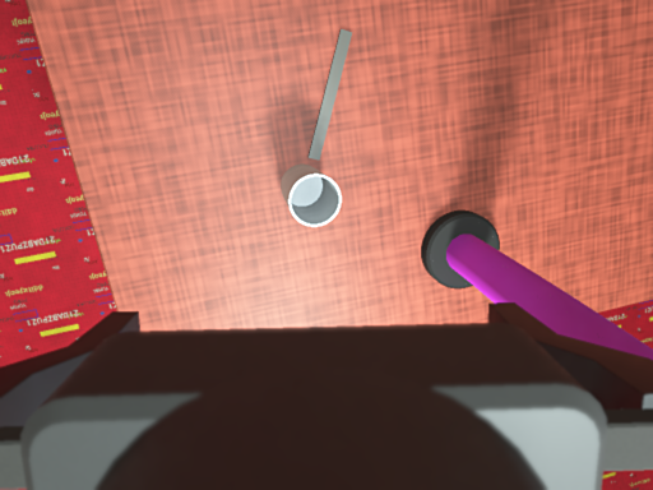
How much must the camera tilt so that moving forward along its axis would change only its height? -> 21°
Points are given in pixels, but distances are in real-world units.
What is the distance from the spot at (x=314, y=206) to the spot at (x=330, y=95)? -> 11.3 cm
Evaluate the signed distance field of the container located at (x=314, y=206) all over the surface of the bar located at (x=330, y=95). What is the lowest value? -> 0.8 cm
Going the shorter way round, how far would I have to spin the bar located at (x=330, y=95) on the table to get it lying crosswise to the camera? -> 75°
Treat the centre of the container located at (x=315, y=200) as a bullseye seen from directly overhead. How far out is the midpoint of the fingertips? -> 7.5 cm
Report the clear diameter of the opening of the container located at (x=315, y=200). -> 4.6 cm
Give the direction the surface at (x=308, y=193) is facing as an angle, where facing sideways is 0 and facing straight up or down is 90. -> 90°
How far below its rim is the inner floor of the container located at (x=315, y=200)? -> 6.9 cm
